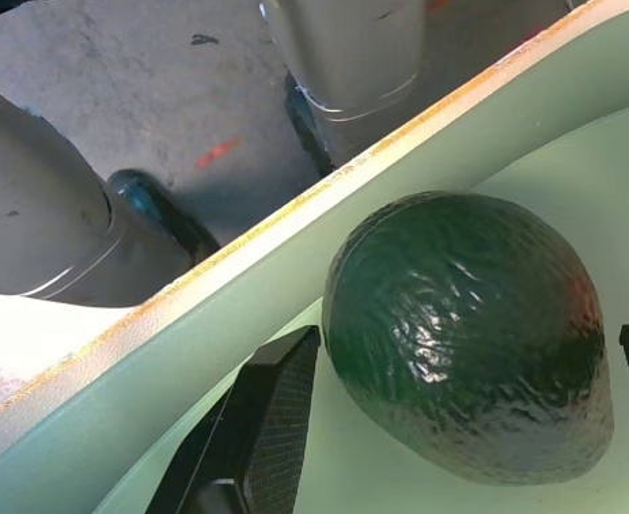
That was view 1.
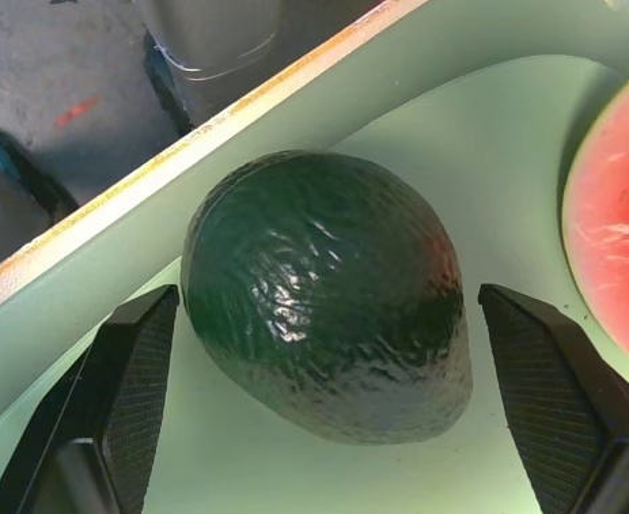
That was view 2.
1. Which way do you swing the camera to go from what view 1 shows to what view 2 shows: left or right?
right
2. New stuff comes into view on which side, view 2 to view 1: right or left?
left
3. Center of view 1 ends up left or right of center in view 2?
left
